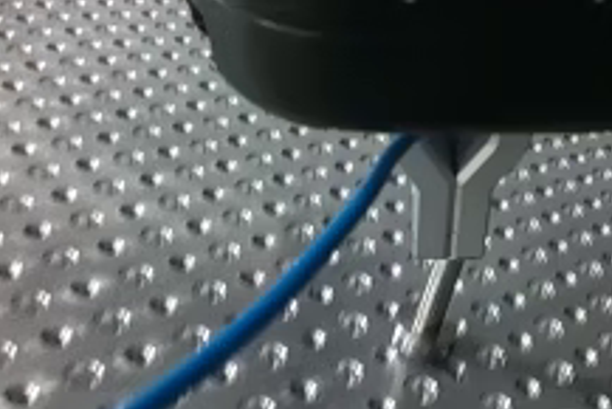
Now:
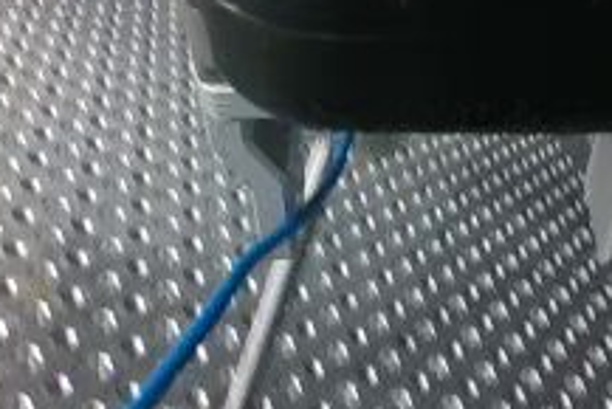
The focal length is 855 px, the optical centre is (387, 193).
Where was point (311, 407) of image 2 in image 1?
[509, 333]
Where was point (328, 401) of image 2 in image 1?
[529, 331]
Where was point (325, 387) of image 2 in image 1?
[526, 318]
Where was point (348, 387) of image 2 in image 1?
[552, 322]
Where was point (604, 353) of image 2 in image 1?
out of view
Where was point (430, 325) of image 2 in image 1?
out of view
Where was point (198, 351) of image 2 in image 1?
[394, 268]
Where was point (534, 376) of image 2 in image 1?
out of view
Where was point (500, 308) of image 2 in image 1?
out of view
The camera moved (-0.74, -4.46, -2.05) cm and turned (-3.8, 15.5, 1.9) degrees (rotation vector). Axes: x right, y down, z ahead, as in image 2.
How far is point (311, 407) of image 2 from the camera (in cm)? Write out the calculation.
Match in image 1: (509, 333)
Lens distortion: small
Without the rotation = (509, 333) rotated by (3.8, -15.5, -1.9) degrees = (280, 274)
Shift in y = 274 - 407 = -133 px
Pixels from centre = 274 - 193 = 81 px
Depth = (focal length · move down - pixels from centre · move ahead) / shift = (855 · (-4.46) - 81 · (-2.05)) / (-133) = (-3813.3 - (-166.05)) / (-133) = -3647.25 / (-133) = 27.4 cm
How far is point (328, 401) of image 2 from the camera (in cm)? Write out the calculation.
Match in image 1: (529, 331)
Lens distortion: small
Without the rotation = (529, 331) rotated by (3.8, -15.5, -1.9) degrees = (299, 271)
Shift in y = 271 - 401 = -130 px
Pixels from centre = 271 - 193 = 78 px
Depth = (focal length · move down - pixels from centre · move ahead) / shift = (855 · (-4.46) - 78 · (-2.05)) / (-130) = (-3813.3 - (-159.9)) / (-130) = -3653.4 / (-130) = 28.1 cm
